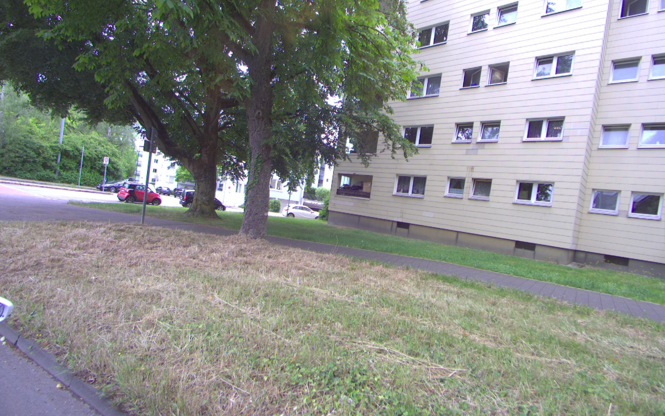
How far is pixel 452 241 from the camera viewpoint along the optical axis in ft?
55.6

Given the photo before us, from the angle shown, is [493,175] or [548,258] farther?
[493,175]

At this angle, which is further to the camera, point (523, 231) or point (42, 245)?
point (523, 231)

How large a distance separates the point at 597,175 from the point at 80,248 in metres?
17.7

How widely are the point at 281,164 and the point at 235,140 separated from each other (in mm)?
3330

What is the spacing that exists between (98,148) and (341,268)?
44211mm

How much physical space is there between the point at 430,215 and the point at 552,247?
5.58m

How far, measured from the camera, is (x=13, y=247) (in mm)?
5450

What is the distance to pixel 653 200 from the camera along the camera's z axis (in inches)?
598

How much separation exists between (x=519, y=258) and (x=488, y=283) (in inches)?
302

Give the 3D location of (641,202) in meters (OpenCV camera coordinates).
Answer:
(13.90, -0.62, 15.45)

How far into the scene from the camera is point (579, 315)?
557 centimetres

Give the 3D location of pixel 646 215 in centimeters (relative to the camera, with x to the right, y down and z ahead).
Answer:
(1225, -6, 1339)

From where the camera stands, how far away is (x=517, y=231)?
49.1ft

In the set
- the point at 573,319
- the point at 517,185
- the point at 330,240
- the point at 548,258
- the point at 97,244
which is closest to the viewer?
the point at 573,319

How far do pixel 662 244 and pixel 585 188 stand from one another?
10.5 feet

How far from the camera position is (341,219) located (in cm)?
2189

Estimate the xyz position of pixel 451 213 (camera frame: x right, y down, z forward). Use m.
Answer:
(5.86, -0.17, 17.02)

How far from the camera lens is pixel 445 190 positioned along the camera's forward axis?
17361 millimetres

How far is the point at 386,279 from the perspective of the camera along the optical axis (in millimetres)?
6030

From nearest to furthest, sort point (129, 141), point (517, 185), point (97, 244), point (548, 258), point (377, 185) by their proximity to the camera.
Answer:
point (97, 244), point (548, 258), point (517, 185), point (377, 185), point (129, 141)

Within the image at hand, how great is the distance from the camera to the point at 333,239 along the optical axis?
13.2m
